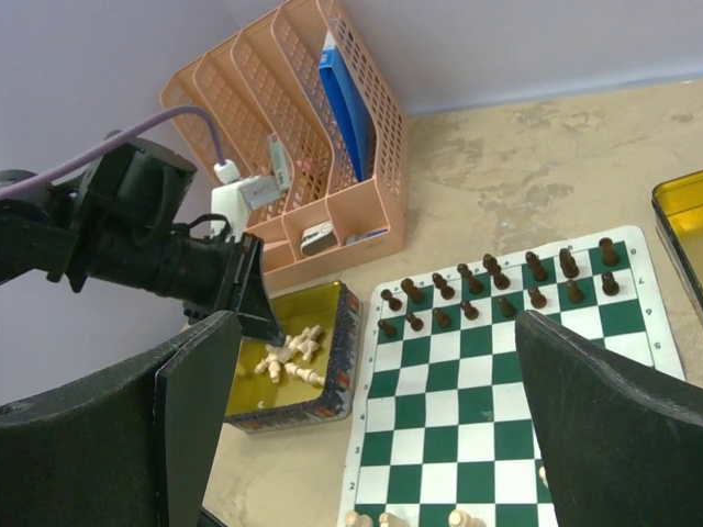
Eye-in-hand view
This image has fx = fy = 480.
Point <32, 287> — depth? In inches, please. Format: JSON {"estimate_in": 28.5}
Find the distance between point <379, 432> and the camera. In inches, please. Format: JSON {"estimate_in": 20.3}
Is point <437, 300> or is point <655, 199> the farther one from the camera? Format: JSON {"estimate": "point <437, 300>"}
